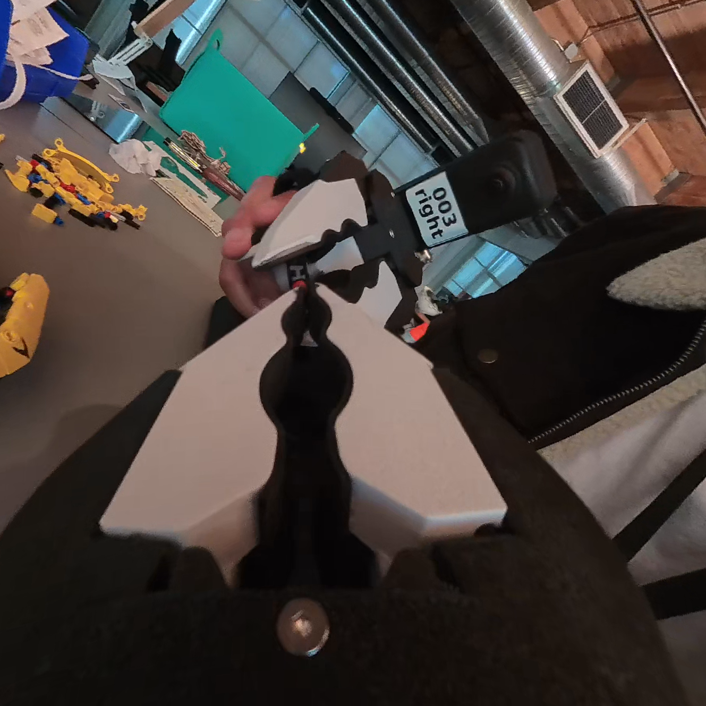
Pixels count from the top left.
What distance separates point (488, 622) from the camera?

5.4 centimeters

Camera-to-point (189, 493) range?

6.8 centimeters

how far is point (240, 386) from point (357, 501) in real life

3.5 centimeters

